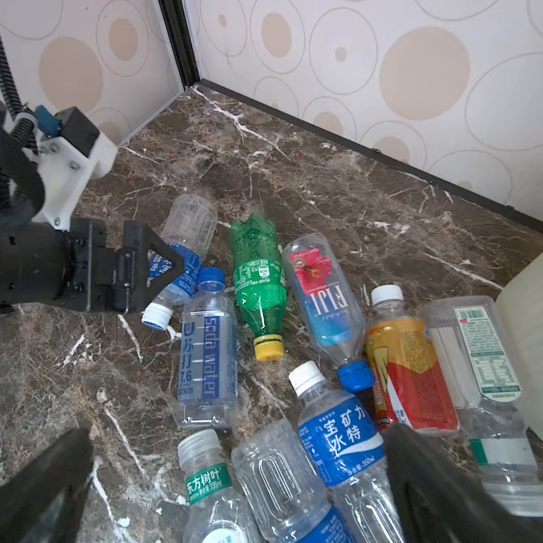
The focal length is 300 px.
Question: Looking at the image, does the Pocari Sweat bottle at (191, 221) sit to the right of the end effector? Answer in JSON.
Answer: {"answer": false}

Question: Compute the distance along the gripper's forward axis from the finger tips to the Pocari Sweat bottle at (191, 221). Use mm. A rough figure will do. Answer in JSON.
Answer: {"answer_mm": 294}

